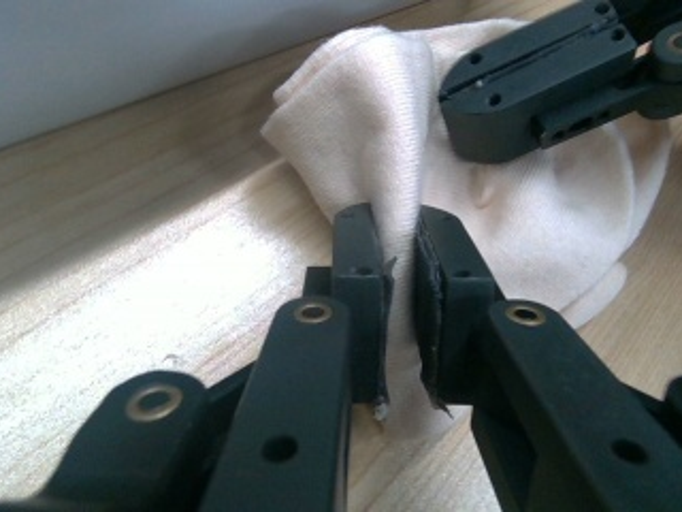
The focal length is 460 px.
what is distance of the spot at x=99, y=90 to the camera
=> 105 millimeters
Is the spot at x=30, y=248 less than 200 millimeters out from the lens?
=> yes
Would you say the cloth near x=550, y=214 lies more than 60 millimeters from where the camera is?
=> yes
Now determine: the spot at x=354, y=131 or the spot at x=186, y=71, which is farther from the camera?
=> the spot at x=186, y=71
